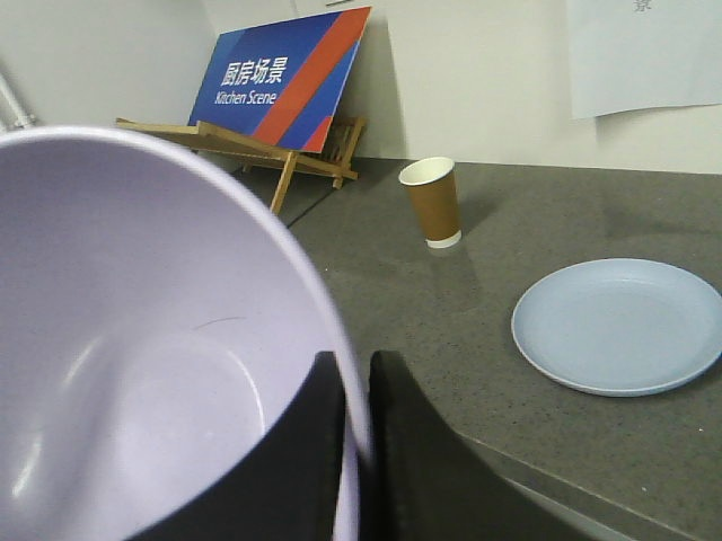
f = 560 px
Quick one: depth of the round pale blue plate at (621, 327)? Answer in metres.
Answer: It's about 0.661 m away.
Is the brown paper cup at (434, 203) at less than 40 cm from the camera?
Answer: nope
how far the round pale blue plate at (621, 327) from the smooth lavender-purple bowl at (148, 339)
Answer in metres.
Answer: About 0.623 m apart.
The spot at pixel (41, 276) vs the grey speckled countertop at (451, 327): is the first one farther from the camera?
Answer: nope
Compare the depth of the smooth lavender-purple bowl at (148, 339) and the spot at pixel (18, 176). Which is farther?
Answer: The smooth lavender-purple bowl at (148, 339) is further.
